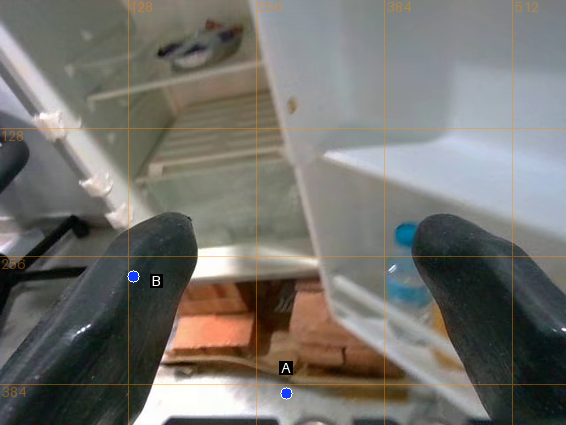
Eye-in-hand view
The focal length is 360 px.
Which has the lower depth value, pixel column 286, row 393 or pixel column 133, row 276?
pixel column 133, row 276
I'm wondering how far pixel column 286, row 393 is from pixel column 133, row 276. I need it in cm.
87.0 cm
